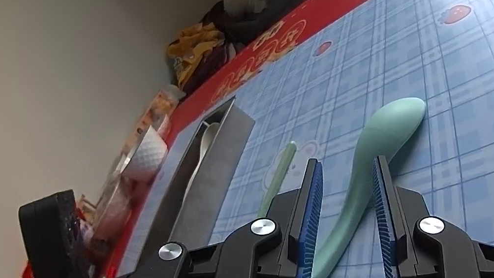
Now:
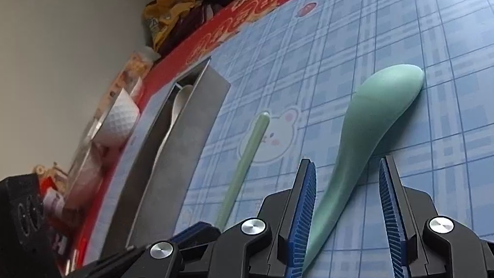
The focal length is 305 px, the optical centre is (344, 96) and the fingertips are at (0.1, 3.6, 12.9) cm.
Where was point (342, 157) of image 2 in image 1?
[354, 184]
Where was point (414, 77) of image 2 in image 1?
[416, 109]
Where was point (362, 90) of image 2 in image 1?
[371, 122]
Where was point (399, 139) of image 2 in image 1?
[403, 165]
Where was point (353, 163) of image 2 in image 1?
[363, 188]
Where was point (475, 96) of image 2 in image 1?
[470, 122]
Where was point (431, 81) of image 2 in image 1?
[432, 112]
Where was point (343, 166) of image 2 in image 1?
[355, 191]
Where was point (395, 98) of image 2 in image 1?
[400, 128]
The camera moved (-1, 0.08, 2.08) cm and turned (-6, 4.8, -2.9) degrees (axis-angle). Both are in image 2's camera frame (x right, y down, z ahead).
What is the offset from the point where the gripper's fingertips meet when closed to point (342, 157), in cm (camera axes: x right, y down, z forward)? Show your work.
Same point in image 1: (354, 184)
Lens distortion: small
Corrected for the turn = (354, 184) rotated by (6, -4.8, 2.9) degrees = (325, 150)
Shift in x = 325 − 342 = -17 px
Pixels from centre = 325 − 344 = -19 px
Depth = (focal length × move right − pixels from centre × move ahead) ÷ shift = (305 × (-1) − (-19) × 2.08) ÷ (-17) = (-305 − (-39.52)) ÷ (-17) = -265.48 ÷ (-17) = 15.6 cm
Right of the camera = (x − centre x) × depth ÷ focal length = (342 − 344) × 15.6 ÷ 305 = -0.1 cm
Down from the camera = (y − centre y) × depth ÷ focal length = (157 − 96) × 15.6 ÷ 305 = 3.1 cm
From the fingertips = (right, down, depth) − fingertips = (-0.1, 3.1, 15.6) − (0.1, 3.6, 12.9) = (-0.2, -0.5, 2.7) cm
Between the fingers? no
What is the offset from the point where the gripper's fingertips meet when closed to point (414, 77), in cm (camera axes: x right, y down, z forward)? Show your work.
Same point in image 1: (416, 109)
Lens distortion: small
Corrected for the turn = (416, 109) rotated by (6, -4.8, 2.9) degrees = (390, 80)
Shift in x = 390 − 414 = -24 px
Pixels from centre = 390 − 344 = 46 px
Depth = (focal length × move right − pixels from centre × move ahead) ÷ shift = (305 × (-1) − 46 × 2.08) ÷ (-24) = (-305 − 95.68) ÷ (-24) = -400.68 ÷ (-24) = 16.7 cm
Right of the camera = (x − centre x) × depth ÷ focal length = (414 − 344) × 16.7 ÷ 305 = 3.8 cm
Down from the camera = (y − centre y) × depth ÷ focal length = (77 − 96) × 16.7 ÷ 305 = -1.0 cm
From the fingertips = (right, down, depth) − fingertips = (3.8, -1.0, 16.7) − (0.1, 3.6, 12.9) = (3.7, -4.6, 3.8) cm
Between the fingers? no
